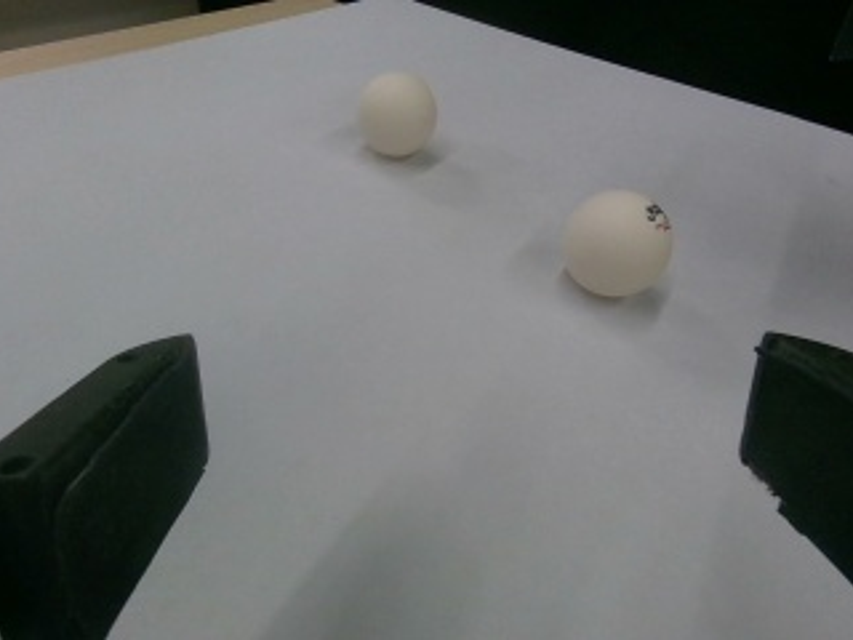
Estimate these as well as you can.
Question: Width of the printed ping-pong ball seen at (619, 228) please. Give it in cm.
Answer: 4 centimeters, roughly.

